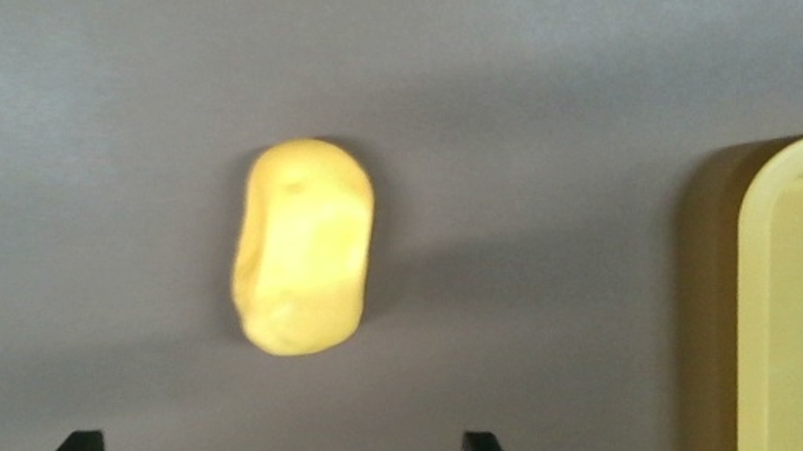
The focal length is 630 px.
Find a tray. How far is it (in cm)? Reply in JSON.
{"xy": [795, 378], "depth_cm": 32.0}
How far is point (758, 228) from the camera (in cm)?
28.7
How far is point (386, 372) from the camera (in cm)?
32.0
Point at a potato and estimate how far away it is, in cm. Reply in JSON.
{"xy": [300, 248], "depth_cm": 26.5}
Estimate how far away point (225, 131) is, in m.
0.29
